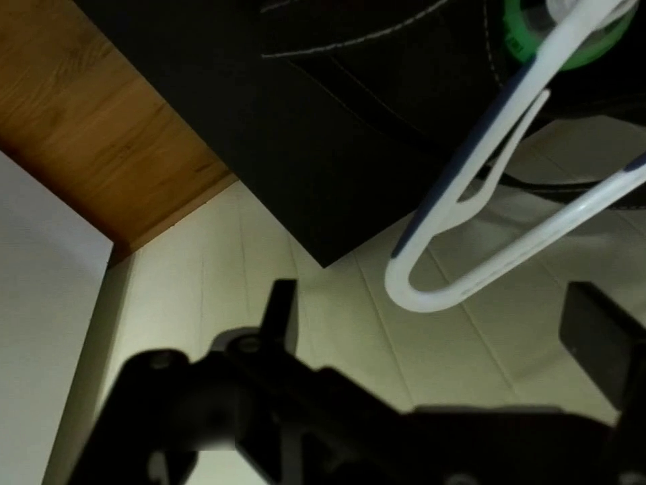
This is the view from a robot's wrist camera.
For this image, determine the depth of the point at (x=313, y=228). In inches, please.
22 in
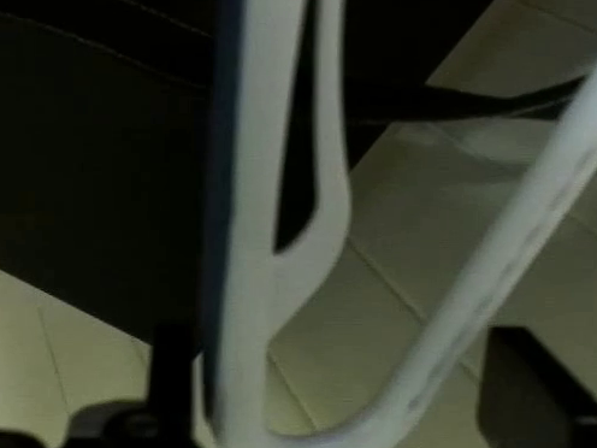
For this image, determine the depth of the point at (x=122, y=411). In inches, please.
5 in
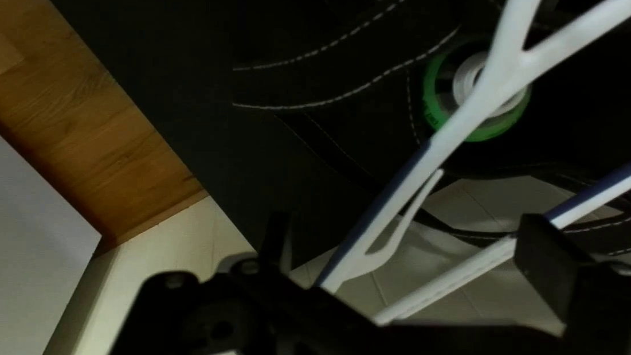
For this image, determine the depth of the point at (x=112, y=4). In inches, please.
15 in
